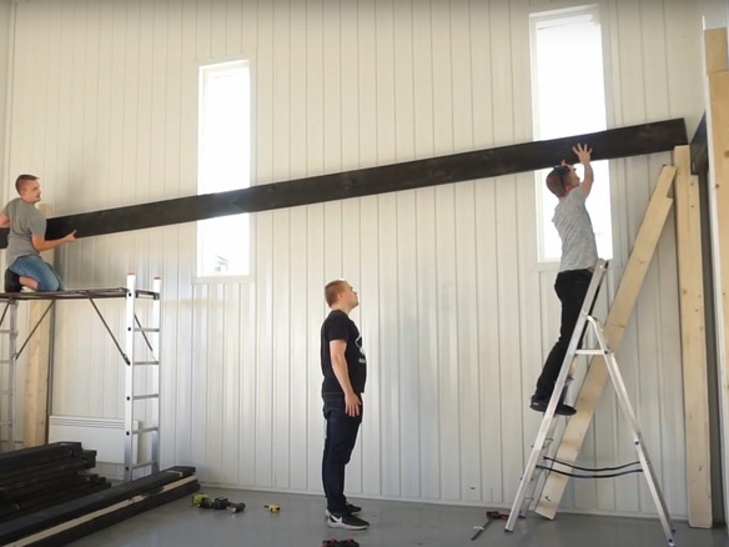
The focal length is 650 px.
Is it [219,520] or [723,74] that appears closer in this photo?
[723,74]

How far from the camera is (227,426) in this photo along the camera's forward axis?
5906 millimetres

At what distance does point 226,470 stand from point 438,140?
3.49 meters

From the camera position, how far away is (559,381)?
13.6 ft

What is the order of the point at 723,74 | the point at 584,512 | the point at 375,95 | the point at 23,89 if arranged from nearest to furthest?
1. the point at 723,74
2. the point at 584,512
3. the point at 375,95
4. the point at 23,89

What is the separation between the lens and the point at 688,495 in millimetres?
4426

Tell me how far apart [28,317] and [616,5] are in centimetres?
628

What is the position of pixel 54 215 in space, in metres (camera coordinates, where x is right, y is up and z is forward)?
(-3.24, 0.61, 6.75)

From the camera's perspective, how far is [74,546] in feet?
14.0

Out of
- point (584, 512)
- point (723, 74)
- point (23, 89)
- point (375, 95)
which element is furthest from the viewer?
point (23, 89)

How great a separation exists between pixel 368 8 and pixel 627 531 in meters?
4.65

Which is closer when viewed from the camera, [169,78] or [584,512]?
[584,512]

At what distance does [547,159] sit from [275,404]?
3.09 m

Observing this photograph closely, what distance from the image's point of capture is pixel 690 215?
179 inches

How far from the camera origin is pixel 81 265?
21.8ft

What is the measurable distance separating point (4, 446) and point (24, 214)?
2.60 meters

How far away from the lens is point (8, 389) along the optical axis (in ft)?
22.1

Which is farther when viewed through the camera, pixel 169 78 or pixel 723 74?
pixel 169 78

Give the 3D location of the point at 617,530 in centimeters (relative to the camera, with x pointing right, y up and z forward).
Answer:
(171, -174, 437)

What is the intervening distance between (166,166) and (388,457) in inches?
138

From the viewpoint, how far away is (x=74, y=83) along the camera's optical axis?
6.83 metres

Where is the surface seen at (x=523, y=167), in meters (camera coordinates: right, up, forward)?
(1.20, 0.80, 4.87)

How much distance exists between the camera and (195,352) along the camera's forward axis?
20.0ft
